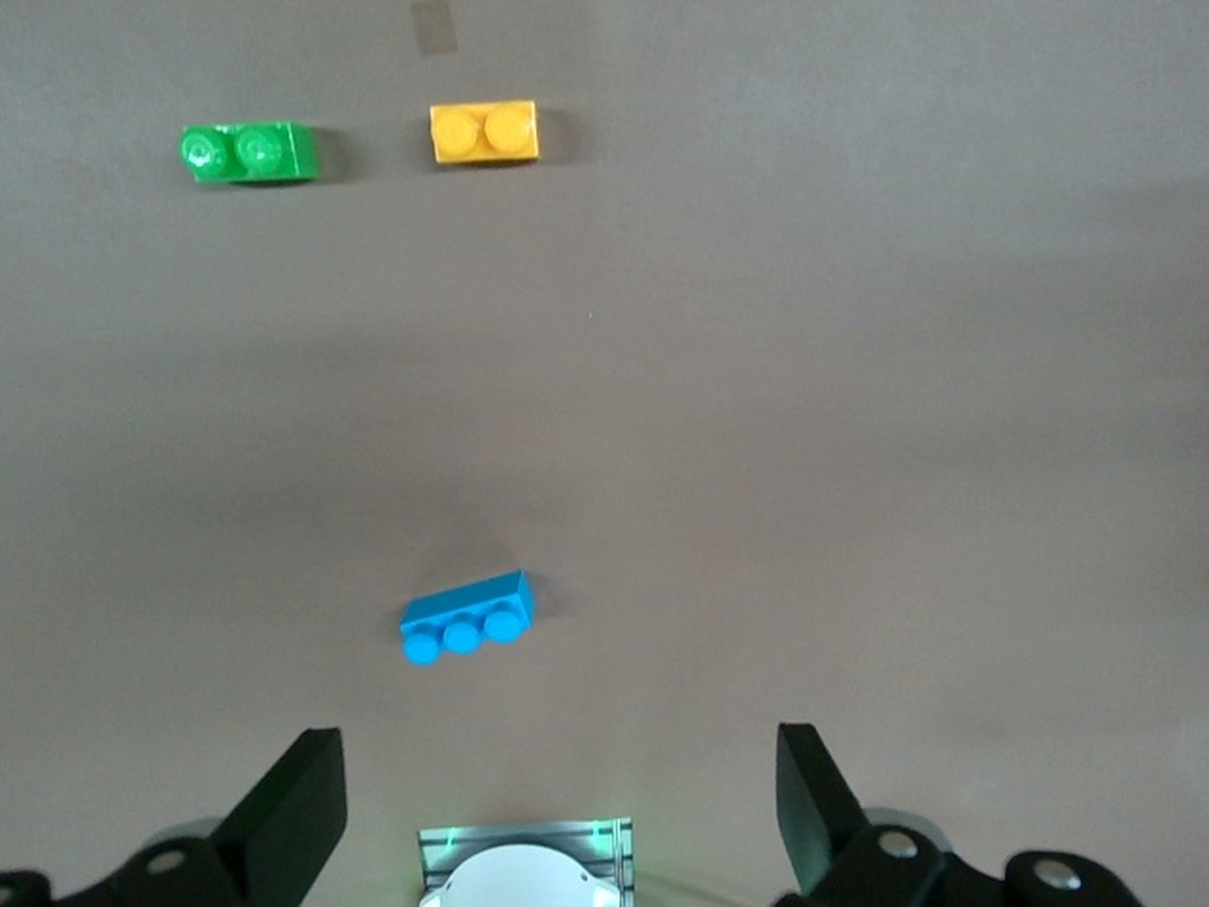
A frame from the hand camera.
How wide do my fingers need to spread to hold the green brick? roughly 3.2 cm
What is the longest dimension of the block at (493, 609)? roughly 10.1 cm
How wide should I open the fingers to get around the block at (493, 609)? roughly 5.2 cm
